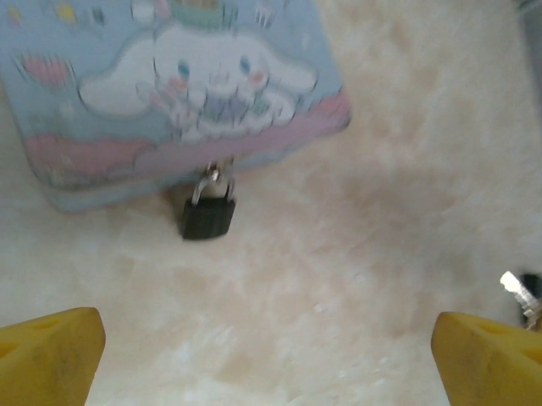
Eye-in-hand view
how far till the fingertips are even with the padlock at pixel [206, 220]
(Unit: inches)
Roughly 4.3 inches
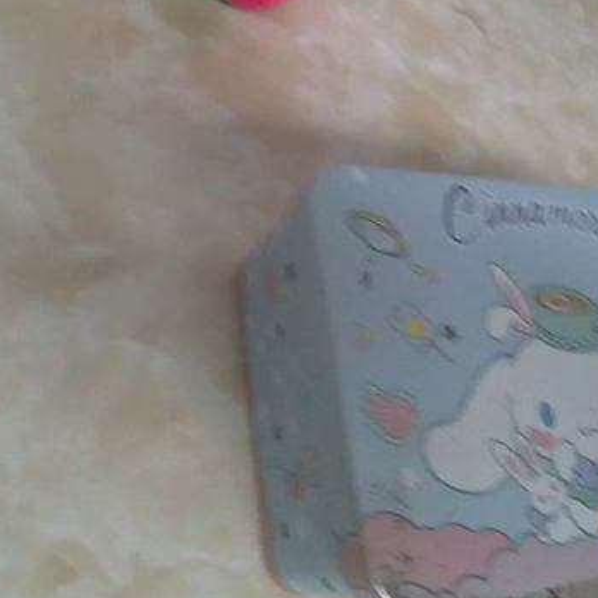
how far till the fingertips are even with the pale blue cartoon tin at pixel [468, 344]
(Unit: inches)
Roughly 4.1 inches
